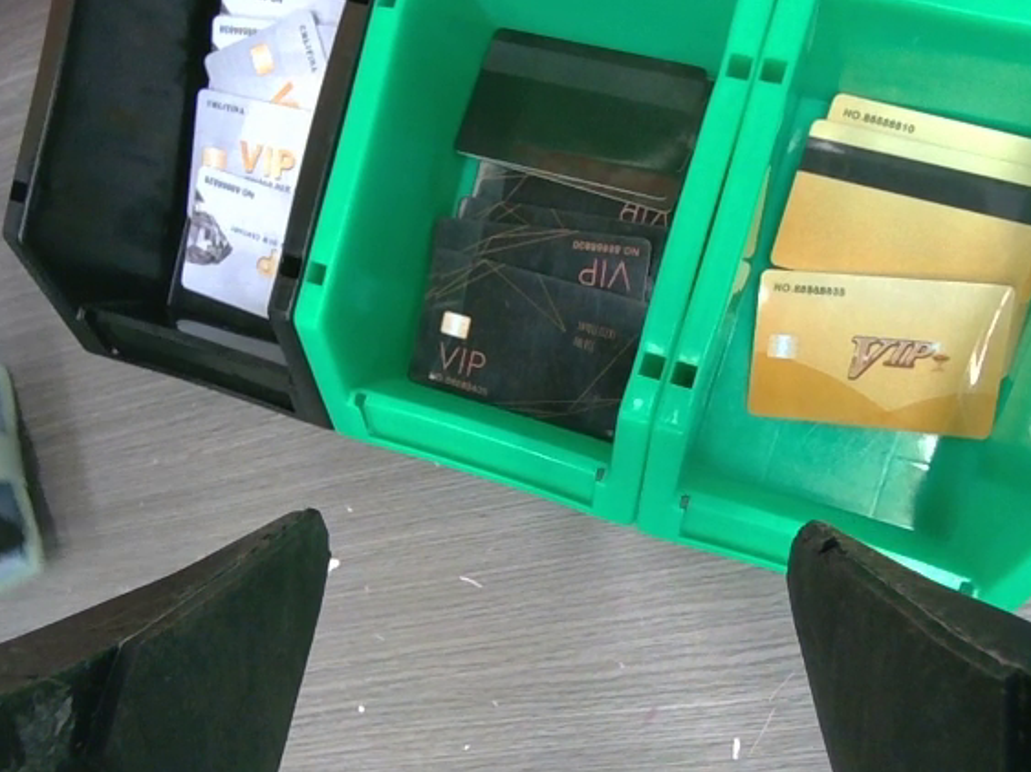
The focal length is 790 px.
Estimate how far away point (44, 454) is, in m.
0.372
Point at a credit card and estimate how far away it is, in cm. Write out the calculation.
Location: (883, 350)
Opposite edges: (754, 337), (1007, 364)
Size in the image = √((1007 − 754)² + (364 − 337)²) = 254 px
Physical size ≈ 8.7 cm
Depth = focal length × physical size ÷ size in the image = 790 × 8.7 ÷ 254 = 27.1 cm
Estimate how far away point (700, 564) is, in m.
0.310
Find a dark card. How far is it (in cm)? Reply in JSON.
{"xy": [528, 339], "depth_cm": 30.3}
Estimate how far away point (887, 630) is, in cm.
10.4
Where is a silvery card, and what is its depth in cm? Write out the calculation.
Location: (237, 229)
Opposite edges: (219, 301), (247, 180)
Size in the image = √((247 − 219)² + (301 − 180)²) = 124 px
Physical size ≈ 5.3 cm
Depth = focal length × physical size ÷ size in the image = 790 × 5.3 ÷ 124 = 33.8 cm
